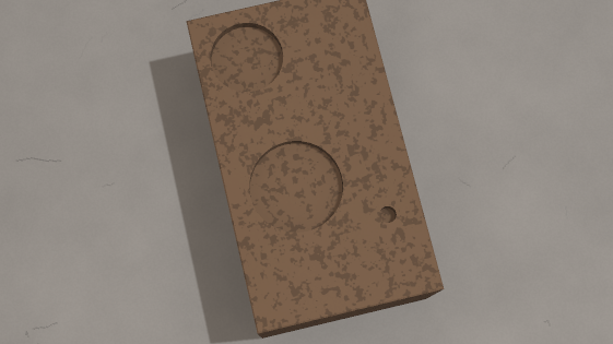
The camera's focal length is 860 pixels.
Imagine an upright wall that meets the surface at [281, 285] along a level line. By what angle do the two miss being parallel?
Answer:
90°
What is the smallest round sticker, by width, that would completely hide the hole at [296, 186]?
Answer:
3.3 cm
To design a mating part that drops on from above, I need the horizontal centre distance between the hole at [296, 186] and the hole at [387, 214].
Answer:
3.4 cm
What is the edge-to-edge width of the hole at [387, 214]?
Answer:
0.6 cm
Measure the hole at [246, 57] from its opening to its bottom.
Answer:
0.4 cm
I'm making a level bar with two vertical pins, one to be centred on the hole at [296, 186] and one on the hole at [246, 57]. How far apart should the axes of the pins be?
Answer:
5.1 cm
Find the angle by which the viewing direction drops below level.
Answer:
77°
